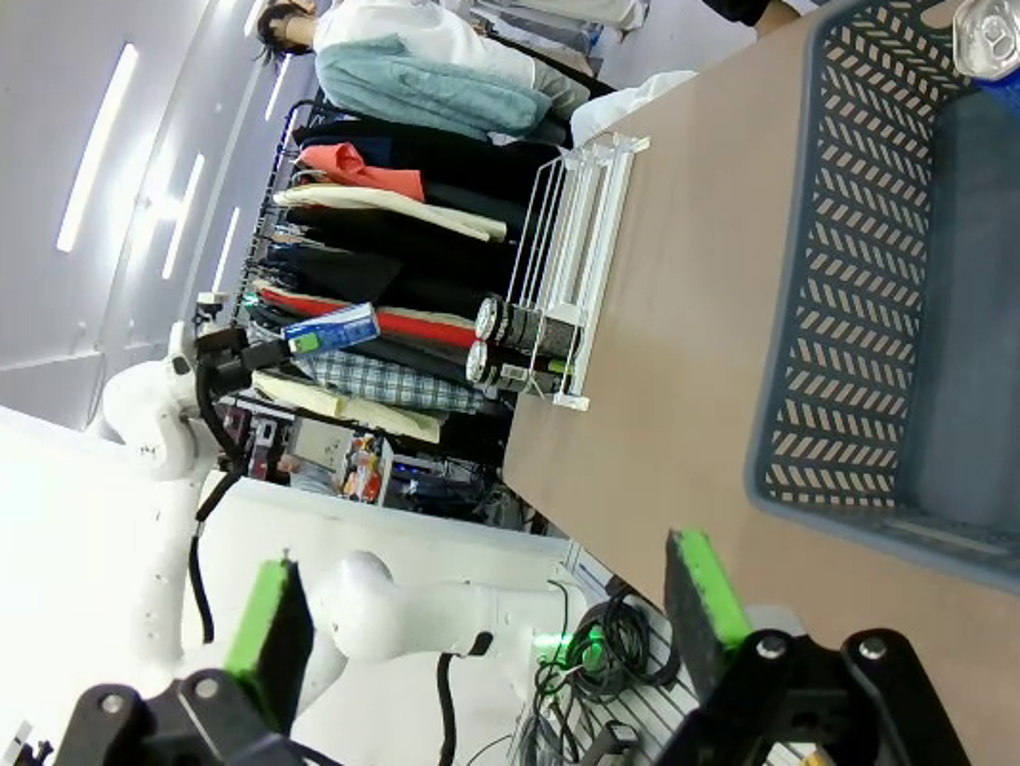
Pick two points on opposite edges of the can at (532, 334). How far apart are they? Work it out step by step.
Real span: about 13.5 cm
Endpoints: (477, 314), (572, 349)
Apparent span = sqrt((572 - 477)^2 + (349 - 314)^2) = 101 px
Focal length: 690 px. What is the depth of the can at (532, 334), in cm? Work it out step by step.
Distance = focal length * real span / apparent span = 690 * 13.5 / 101 = 92.2 cm
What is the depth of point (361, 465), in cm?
274.1
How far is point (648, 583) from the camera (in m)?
0.635
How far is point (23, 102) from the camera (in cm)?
232.2
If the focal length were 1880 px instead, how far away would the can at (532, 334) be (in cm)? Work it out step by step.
Distance = focal length * real span / apparent span = 1880 * 13.5 / 101 = 251.3 cm
